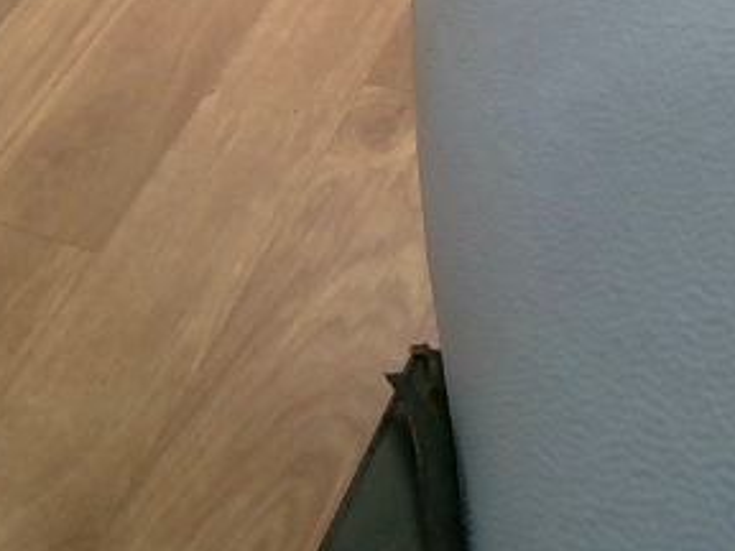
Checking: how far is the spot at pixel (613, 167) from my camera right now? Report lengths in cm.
6.7 cm
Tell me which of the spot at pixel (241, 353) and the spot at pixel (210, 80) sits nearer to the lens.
the spot at pixel (241, 353)
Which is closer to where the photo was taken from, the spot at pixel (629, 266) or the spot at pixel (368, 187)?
the spot at pixel (629, 266)
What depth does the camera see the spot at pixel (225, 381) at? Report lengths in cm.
61.1 cm
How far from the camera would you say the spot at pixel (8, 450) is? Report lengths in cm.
62.8 cm
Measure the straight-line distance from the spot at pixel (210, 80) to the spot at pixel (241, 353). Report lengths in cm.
23.8 cm
